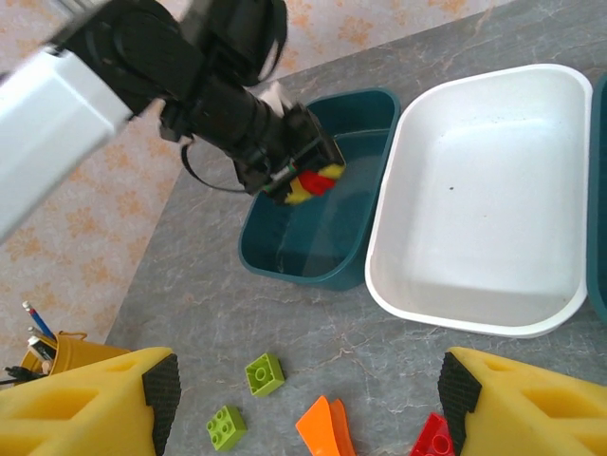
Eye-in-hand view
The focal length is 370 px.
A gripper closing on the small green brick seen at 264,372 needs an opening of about 4 cm.
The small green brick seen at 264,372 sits 40 cm from the camera.
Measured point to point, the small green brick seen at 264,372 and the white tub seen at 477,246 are 25 cm apart.
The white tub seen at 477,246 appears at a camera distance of 35 cm.
